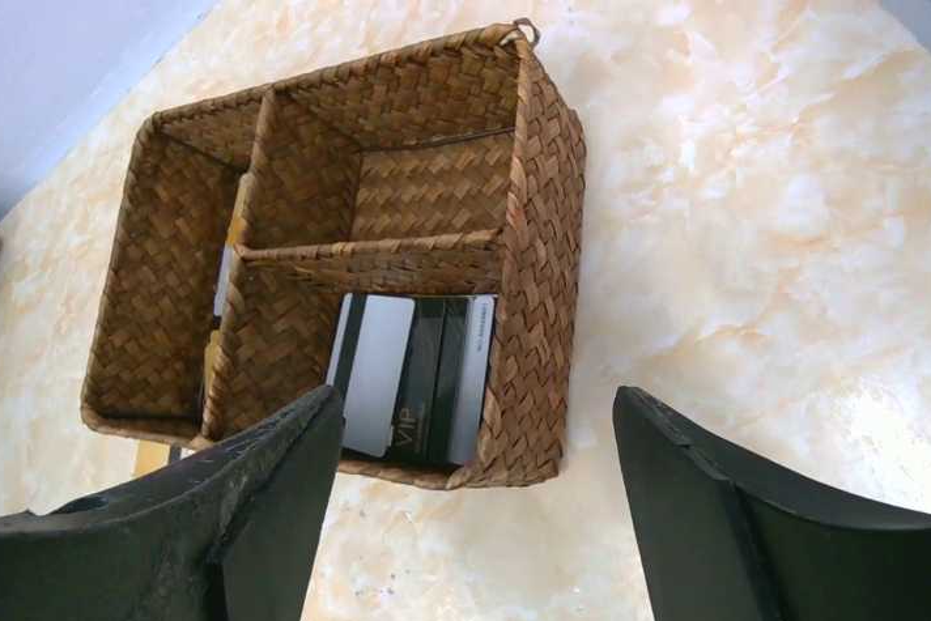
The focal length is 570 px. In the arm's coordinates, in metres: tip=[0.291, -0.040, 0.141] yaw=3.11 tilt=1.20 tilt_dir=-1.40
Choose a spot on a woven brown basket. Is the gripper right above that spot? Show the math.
Woven brown basket: at (416, 177)
Spot straight below the gripper: (612, 431)
Offset right in the image ~ -0.108 m
Offset up in the image ~ 0.152 m
Image right, in the arm's axes = (cos(yaw), sin(yaw)) = (cos(3.11), sin(3.11)) = (-1.000, 0.032)
Image up, in the arm's axes = (-sin(yaw), cos(yaw)) = (-0.032, -1.000)
Move = offset right * image right + offset up * image up = -0.108 * (-1.000, 0.032) + 0.152 * (-0.032, -1.000) = (0.103, -0.155) m
Goal = tip + move = (0.291, -0.040) + (0.103, -0.155) = (0.394, -0.195) m
Length of the move = sqrt(0.103**2 + (-0.155)**2) = 0.186 m
Lined up (within 0.02 m)? 0.186 >= 0.02, so no
